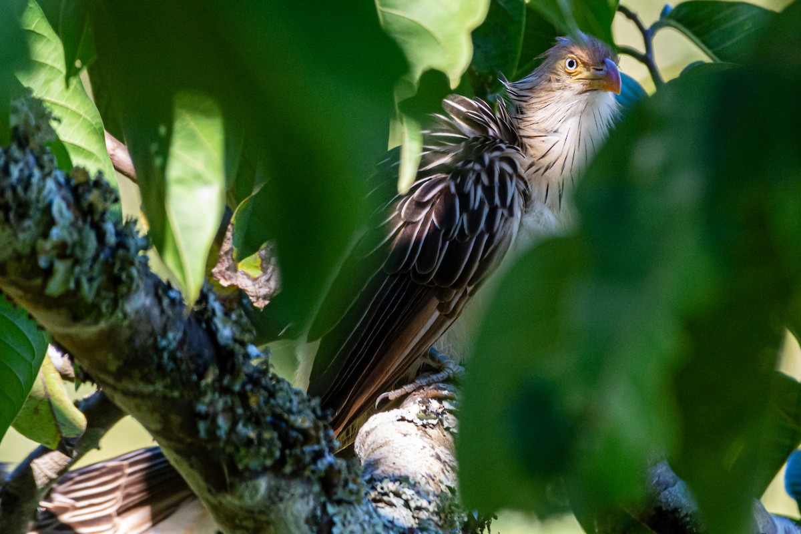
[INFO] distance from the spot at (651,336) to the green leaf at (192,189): 217 millimeters
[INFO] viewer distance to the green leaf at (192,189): 546 millimeters
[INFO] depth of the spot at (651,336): 496 millimeters
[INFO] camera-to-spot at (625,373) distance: 497 millimeters
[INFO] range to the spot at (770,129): 500 millimeters
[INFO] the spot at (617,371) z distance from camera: 498 millimeters
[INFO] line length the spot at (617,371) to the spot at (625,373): 3 millimeters
